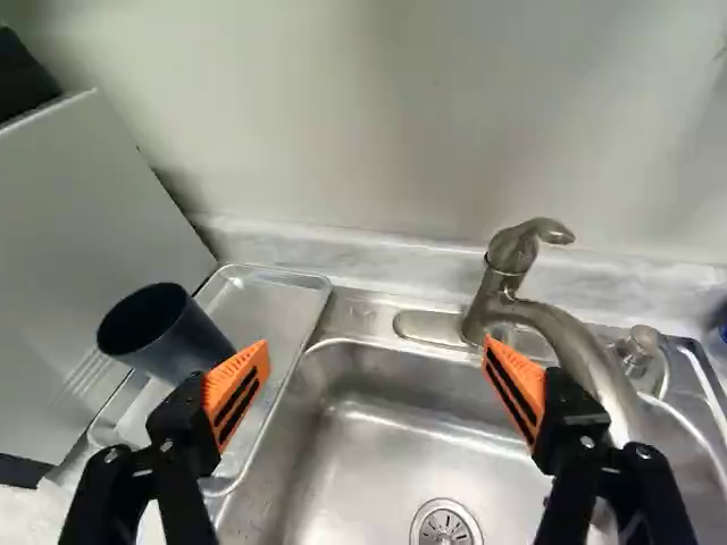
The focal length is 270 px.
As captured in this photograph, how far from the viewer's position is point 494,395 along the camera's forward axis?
0.427m

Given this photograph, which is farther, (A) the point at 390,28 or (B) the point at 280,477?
(B) the point at 280,477

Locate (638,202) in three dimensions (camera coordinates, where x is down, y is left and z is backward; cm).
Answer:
(-9.6, -31.9, -32.0)

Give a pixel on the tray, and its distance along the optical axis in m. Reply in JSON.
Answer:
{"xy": [266, 304], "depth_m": 0.486}

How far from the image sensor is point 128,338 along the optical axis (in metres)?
0.292

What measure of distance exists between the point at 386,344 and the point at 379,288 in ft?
0.366

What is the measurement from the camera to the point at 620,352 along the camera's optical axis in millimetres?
364

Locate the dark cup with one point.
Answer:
(166, 328)

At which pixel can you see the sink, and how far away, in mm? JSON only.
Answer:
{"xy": [369, 426], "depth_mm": 525}

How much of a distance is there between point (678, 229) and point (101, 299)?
0.735 meters

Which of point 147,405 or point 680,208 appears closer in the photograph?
point 680,208

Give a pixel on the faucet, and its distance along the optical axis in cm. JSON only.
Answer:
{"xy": [506, 278], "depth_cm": 29.2}

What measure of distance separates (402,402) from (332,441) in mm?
150

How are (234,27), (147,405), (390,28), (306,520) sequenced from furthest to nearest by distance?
(306,520) → (147,405) → (234,27) → (390,28)

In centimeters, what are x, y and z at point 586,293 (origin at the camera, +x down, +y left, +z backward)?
(1.6, -31.9, -40.5)

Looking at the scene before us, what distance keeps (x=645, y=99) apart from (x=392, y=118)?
248mm

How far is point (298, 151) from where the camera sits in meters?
0.377

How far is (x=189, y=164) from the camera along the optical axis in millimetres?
438

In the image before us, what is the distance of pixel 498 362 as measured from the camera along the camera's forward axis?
0.522ft

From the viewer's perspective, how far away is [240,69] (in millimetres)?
316

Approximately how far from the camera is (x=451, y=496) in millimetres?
458
